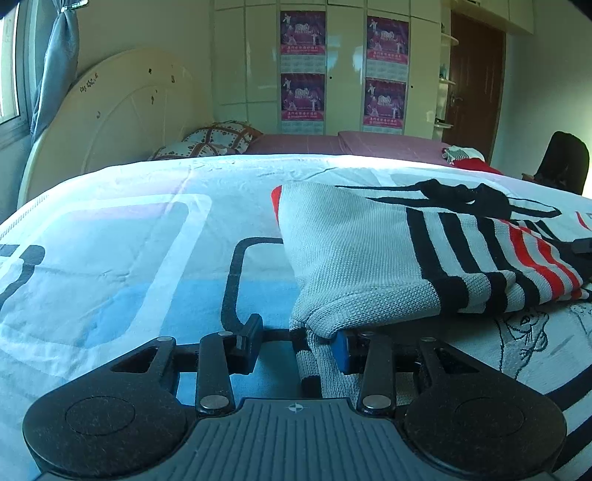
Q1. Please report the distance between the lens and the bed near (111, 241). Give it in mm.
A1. Looks like 223 mm.

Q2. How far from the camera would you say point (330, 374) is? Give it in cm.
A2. I'd say 11.7 cm.

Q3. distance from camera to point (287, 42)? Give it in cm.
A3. The camera is 193.5 cm from point (287, 42).

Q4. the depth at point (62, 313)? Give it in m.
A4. Somewhere near 0.149 m.

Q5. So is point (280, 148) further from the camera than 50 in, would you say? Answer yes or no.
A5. Yes

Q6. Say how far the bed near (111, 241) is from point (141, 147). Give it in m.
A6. 1.212 m

